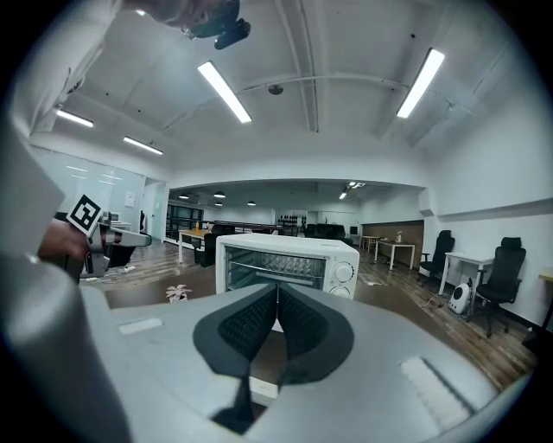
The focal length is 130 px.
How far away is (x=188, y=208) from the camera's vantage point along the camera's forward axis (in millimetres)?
4641

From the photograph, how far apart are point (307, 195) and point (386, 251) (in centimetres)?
336.2

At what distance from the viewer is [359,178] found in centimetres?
241.6

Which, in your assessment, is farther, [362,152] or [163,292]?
[362,152]

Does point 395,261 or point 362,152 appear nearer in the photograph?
point 362,152

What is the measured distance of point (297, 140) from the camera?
9.022 ft

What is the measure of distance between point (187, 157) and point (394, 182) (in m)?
5.87

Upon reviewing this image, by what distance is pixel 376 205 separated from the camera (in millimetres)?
3915

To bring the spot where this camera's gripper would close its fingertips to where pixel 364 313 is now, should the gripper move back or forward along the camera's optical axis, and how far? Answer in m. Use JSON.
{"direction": "back", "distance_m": 0.053}

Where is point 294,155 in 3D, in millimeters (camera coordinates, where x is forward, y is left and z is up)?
(2776, -382, 1466)

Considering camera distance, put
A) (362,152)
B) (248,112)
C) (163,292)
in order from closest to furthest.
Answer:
(163,292) < (248,112) < (362,152)

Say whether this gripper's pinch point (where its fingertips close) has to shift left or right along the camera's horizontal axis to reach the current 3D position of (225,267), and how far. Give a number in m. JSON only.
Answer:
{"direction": "left", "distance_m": 0.166}

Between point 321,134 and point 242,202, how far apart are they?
329.6cm

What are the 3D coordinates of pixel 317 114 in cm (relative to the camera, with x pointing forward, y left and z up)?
(217.0, -81.7, 213.9)

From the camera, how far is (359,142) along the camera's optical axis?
239.1 centimetres

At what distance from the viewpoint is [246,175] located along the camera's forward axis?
10.047ft

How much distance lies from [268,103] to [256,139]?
1016 millimetres

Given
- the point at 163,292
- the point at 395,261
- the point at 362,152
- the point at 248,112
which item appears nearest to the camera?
the point at 163,292

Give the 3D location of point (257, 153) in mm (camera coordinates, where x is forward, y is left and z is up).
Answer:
(2997, 502, 1634)

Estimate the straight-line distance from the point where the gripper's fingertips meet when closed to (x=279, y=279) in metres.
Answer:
0.50

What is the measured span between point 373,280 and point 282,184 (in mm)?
3837

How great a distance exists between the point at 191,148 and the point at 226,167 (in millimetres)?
1889

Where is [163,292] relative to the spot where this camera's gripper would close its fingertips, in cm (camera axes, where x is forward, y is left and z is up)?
(24.6, 41.2, -21.4)

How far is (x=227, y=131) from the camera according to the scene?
3.03 meters

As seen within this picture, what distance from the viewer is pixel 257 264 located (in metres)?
0.60

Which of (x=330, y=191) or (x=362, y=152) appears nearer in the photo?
(x=362, y=152)

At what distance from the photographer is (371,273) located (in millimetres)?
2696
